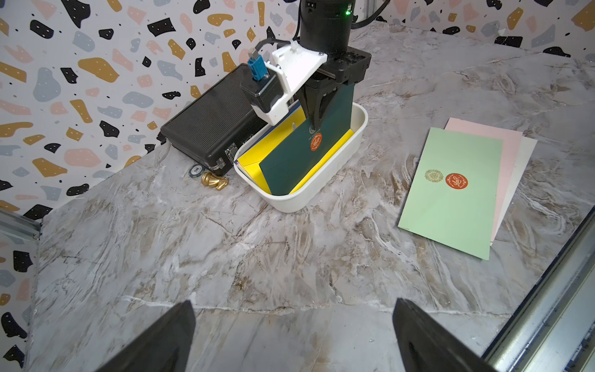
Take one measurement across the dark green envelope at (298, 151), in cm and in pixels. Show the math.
True size ≈ 19.8 cm
Endpoints: (268, 184), (353, 94)
Size in the image = sqrt((353 - 268)^2 + (184 - 94)^2) = 124 px
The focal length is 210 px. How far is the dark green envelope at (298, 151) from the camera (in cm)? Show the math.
Distance from the camera = focal length * true size / size in the image = 210 * 19.8 / 124 = 33.5 cm
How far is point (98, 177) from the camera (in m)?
0.542
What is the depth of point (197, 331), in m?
0.295
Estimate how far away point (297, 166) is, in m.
0.335
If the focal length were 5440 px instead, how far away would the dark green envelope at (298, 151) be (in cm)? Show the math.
Distance from the camera = focal length * true size / size in the image = 5440 * 19.8 / 124 = 868.6 cm
